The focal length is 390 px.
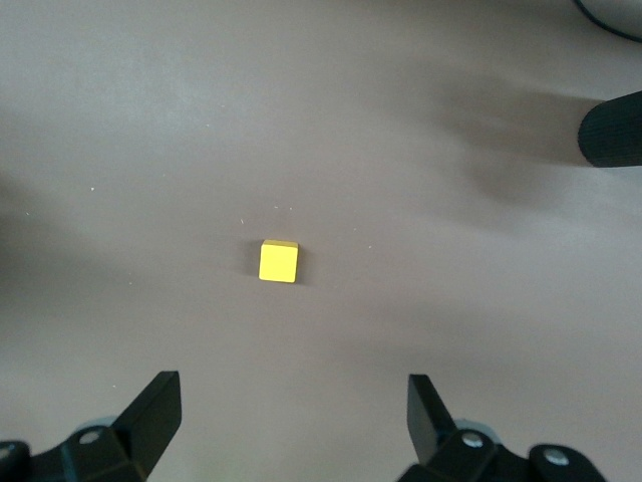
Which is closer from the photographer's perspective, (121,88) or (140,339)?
(121,88)

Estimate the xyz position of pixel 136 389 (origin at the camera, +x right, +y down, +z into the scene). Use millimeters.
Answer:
(-294, 231, 607)

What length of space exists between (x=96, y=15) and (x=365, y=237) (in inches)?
18.99

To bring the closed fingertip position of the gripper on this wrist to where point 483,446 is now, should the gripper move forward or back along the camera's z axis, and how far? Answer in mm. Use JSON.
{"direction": "back", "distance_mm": 63}

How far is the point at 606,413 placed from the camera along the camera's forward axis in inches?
25.01

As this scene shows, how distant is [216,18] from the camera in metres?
0.529

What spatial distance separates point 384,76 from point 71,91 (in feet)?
1.442

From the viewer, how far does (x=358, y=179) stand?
0.567m

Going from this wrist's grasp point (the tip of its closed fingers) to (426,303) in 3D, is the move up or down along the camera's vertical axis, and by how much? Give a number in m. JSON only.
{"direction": "down", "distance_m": 0.035}

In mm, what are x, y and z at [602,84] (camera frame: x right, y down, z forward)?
(403, -228, 556)

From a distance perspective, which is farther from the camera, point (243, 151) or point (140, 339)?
point (140, 339)

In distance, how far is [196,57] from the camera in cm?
53.6

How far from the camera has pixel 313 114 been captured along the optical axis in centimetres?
55.2

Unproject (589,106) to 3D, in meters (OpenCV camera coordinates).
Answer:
(0.387, -0.197, 0.560)

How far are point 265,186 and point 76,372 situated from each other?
415 mm

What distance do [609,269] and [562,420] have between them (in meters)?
0.259

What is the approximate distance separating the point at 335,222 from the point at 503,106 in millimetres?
294

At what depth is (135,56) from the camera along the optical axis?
534mm

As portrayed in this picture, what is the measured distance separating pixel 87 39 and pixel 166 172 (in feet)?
0.670

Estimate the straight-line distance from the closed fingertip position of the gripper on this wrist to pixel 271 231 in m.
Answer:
0.424

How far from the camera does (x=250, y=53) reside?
537 millimetres

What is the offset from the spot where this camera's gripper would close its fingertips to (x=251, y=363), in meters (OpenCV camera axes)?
(-0.102, 0.128, 0.442)

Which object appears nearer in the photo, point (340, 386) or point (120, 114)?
point (120, 114)

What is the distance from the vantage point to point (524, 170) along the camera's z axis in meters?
0.572

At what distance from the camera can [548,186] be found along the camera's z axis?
57.6 centimetres
